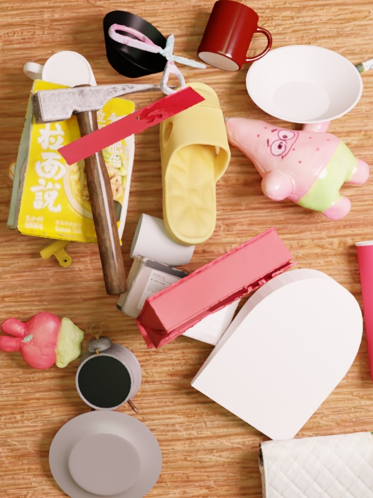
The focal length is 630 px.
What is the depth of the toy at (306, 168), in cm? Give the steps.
Edges: (226, 130), (368, 177)
Physical size ≈ 23.1 cm
Size in the image = √((368 - 226)² + (177 - 130)²) = 150 px
Distance from the camera = focal length · physical size / size in the image = 630 · 23.1 / 150 = 97.0 cm
